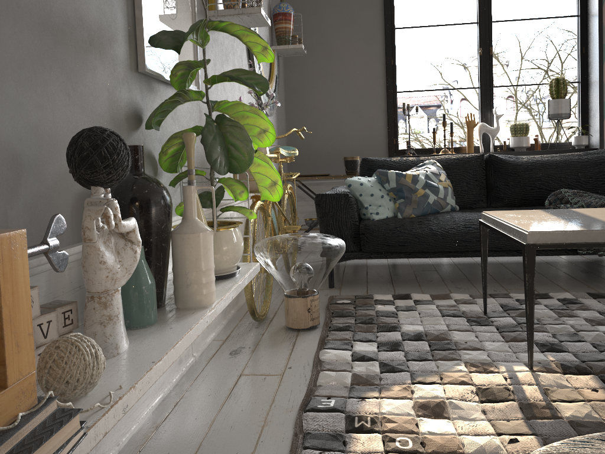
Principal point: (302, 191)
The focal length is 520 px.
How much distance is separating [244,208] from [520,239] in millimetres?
997

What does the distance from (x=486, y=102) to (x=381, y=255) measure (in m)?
2.41

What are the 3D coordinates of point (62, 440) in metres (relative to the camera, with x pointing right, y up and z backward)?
(-0.32, -0.34, -0.70)

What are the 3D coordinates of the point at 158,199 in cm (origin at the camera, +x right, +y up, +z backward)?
(-38, -2, -139)

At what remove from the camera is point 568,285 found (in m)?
3.03

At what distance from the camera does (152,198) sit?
4.53 ft

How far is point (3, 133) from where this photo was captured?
1062 mm

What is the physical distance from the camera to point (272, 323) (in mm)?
2539

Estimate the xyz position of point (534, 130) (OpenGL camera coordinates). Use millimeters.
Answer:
(15129, 3961, -34015)

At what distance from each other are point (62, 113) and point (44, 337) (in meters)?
0.55

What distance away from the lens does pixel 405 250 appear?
309 centimetres

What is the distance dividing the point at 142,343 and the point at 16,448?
52 cm

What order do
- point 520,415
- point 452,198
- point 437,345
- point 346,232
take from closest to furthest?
point 520,415, point 437,345, point 346,232, point 452,198

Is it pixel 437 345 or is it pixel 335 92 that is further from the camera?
pixel 335 92

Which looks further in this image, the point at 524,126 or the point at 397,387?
the point at 524,126

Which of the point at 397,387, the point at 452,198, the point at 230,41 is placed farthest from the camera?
the point at 452,198

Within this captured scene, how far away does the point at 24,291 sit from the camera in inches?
28.0

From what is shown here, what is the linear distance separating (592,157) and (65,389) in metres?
3.60

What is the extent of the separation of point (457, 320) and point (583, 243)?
2.66 ft

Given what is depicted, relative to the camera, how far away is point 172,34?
1.62m

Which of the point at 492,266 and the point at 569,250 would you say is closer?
the point at 569,250

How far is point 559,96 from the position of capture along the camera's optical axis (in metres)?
4.53

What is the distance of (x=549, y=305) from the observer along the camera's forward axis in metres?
2.59
